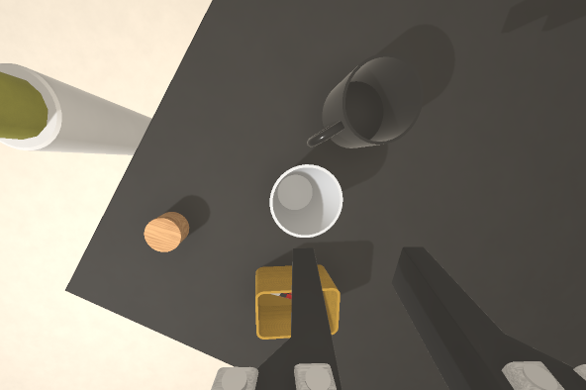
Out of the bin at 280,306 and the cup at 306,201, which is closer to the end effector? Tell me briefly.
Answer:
The cup is closer.
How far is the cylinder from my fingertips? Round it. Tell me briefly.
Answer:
27 cm, roughly.
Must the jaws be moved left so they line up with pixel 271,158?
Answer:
Yes.
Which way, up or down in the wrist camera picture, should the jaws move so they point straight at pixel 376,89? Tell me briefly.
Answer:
Nudge it up.
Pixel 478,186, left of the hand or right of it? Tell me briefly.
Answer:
My answer: right.
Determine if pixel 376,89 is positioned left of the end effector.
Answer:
No.
